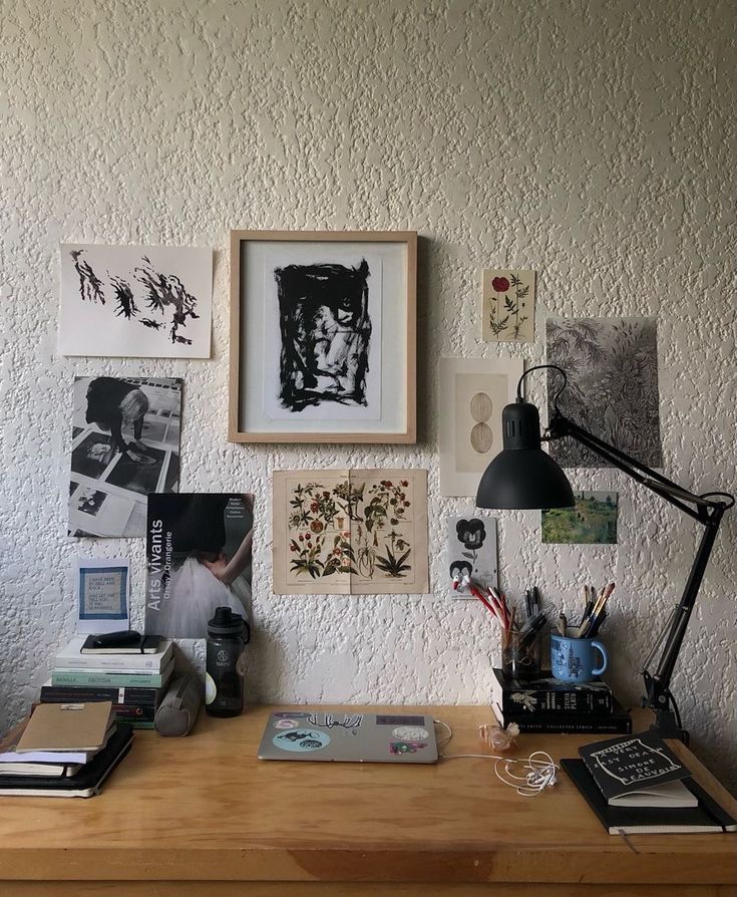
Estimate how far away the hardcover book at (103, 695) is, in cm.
113.8
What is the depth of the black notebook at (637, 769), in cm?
92.8
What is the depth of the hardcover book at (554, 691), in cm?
112.7
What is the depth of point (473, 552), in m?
1.26
